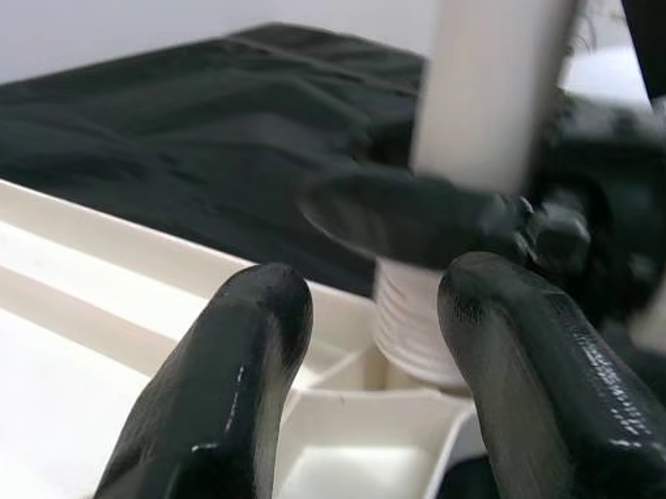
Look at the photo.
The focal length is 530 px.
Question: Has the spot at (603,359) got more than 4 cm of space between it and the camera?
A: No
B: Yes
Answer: B

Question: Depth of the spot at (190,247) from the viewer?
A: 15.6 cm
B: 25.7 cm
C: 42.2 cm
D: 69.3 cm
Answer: B

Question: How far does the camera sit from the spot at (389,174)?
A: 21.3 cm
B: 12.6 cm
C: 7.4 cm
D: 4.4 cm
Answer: B

